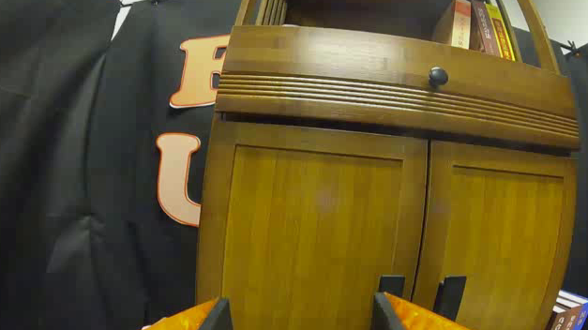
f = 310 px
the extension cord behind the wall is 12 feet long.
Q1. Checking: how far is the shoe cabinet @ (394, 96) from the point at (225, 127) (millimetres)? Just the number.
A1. 217

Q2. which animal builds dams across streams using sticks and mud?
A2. the beaver

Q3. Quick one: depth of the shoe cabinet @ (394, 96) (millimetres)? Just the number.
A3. 353

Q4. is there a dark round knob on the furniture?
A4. yes, there is

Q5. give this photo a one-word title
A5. cabinet

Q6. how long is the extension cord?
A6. 12 feet

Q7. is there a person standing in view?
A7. no, there's nobody in the photo.

